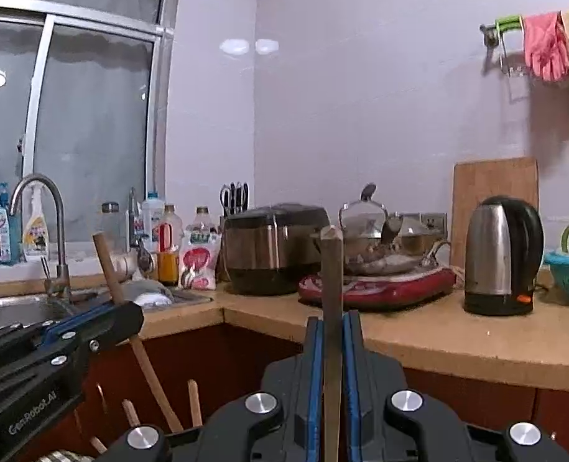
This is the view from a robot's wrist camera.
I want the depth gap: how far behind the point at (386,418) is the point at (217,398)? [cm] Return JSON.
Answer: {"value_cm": 82.7}
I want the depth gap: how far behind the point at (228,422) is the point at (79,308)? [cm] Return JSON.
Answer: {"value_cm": 85.4}
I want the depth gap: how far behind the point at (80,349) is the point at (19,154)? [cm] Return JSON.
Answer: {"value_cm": 101.8}
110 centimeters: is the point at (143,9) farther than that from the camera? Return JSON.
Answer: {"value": true}
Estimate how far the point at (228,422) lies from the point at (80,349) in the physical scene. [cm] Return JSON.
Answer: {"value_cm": 10.9}
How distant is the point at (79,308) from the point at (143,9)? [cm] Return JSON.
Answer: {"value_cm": 140.8}
